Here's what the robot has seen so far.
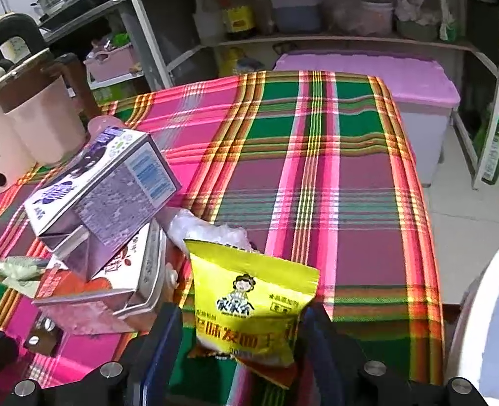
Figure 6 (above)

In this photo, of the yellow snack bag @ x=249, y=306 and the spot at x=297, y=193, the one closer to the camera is the yellow snack bag @ x=249, y=306.
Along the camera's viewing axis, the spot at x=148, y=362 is 75 mm out.
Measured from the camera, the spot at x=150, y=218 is 146 mm away.
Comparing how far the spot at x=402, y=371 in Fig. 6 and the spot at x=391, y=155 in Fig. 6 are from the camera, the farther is the spot at x=391, y=155 in Fig. 6.
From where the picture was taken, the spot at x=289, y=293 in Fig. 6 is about 106 mm away.
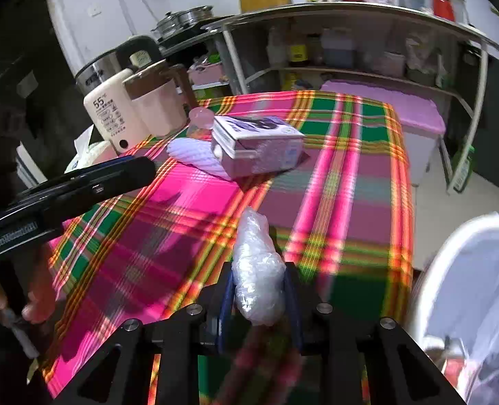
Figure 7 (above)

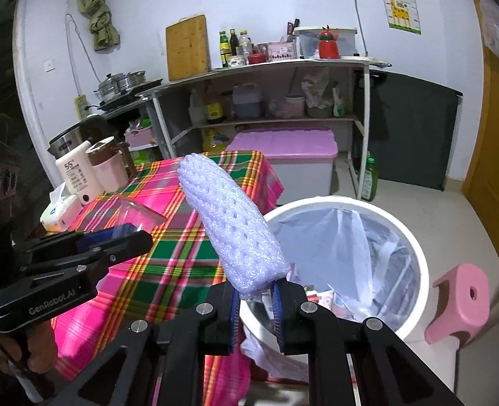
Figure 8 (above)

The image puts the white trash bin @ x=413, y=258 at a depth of 203 mm.
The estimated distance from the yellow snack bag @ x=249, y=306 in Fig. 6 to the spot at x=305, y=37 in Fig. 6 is 1021 mm.
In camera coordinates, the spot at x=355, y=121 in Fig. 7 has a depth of 233 mm.
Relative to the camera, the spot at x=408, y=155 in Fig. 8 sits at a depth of 998 mm.
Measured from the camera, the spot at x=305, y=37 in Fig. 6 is 909 mm away.
